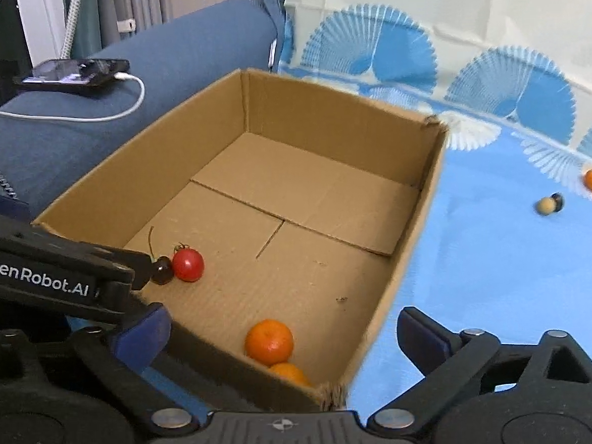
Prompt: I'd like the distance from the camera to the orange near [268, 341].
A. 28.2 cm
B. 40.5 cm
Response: A

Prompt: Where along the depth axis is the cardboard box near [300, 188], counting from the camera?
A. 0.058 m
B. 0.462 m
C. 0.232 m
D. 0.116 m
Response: B

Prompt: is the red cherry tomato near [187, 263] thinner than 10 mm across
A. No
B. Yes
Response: A

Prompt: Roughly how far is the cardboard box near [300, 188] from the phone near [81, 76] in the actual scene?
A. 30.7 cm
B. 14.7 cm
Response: A

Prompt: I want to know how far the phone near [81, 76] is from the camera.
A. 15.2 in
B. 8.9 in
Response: A

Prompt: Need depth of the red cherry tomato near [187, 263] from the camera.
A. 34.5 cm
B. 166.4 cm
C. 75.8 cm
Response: A

